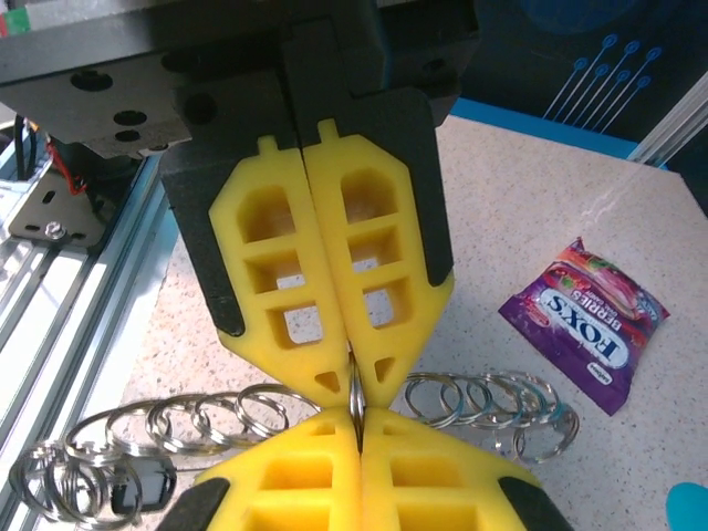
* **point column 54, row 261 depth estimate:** 35 cm.
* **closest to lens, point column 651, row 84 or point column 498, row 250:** Point column 498, row 250.
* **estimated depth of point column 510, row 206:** 54 cm.
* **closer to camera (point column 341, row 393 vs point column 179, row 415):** Point column 341, row 393.
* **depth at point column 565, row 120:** 71 cm.
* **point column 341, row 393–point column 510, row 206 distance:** 49 cm.
